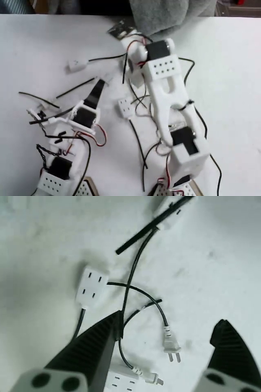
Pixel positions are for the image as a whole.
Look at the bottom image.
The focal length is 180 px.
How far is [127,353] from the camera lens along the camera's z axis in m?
0.262

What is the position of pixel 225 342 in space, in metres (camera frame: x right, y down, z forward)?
(0.049, 0.026, 0.099)

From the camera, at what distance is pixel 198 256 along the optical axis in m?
0.244

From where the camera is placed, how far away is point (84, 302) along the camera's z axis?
0.235 meters

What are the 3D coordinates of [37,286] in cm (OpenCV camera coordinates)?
(-11.9, -1.0, 22.9)

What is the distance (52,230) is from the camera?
217 mm

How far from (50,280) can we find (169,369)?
207mm

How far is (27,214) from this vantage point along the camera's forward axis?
0.690 feet

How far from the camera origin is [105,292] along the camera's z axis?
239mm

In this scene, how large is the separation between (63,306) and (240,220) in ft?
0.838

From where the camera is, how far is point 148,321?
0.255 m

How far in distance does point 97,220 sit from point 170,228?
90 mm

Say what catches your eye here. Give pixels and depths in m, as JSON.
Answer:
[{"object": "loose plug", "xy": [171, 344], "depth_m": 0.260}]

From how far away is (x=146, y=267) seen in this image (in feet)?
0.782

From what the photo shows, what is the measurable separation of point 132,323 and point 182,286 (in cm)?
8.4
